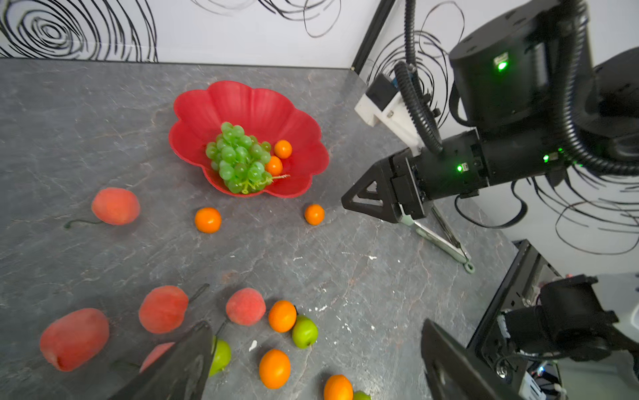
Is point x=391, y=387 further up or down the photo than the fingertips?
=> down
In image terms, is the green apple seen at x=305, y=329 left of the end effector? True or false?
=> true
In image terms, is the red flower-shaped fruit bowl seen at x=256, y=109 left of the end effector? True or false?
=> true
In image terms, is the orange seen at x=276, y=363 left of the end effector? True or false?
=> true
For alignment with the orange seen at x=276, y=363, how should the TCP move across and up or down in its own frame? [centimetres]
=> 4.1 centimetres left, then 15.7 centimetres down
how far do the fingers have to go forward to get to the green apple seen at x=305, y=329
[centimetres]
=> 11.0 centimetres
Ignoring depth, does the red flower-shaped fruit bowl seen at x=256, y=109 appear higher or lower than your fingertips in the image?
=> higher
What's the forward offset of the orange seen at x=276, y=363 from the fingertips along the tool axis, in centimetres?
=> 7.8 centimetres
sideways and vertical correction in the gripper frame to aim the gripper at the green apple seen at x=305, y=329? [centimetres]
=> 1.2 centimetres left, then 15.3 centimetres down
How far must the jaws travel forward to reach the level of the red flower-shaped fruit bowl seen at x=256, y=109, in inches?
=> 16.3 inches
